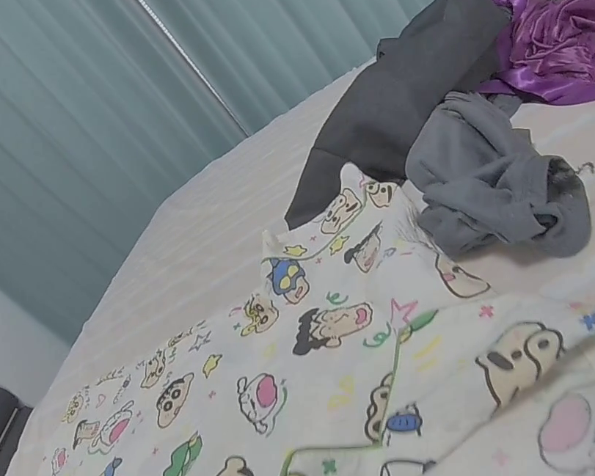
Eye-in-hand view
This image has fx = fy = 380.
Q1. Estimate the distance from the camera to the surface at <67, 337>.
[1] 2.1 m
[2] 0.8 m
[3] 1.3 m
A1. 1

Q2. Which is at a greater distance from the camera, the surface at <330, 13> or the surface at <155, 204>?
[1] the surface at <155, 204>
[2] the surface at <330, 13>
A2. 1

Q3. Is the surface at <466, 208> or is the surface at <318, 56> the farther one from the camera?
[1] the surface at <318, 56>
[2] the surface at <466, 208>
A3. 1

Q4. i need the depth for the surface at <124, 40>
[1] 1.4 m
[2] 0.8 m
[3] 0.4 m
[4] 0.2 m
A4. 1

